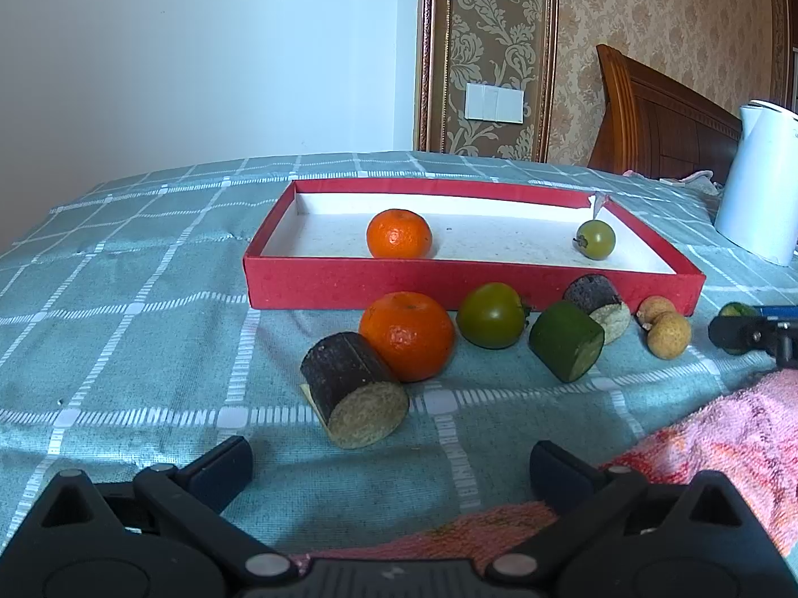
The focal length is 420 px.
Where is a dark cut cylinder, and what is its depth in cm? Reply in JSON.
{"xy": [357, 398], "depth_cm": 14.5}
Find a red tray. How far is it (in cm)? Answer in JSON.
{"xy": [521, 240], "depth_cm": 34.4}
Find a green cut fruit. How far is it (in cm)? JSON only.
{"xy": [568, 342], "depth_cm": 18.5}
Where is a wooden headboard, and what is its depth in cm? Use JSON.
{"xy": [659, 130], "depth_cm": 105.0}
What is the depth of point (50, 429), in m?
0.147
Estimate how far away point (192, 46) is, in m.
0.625
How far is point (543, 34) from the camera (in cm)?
80.2
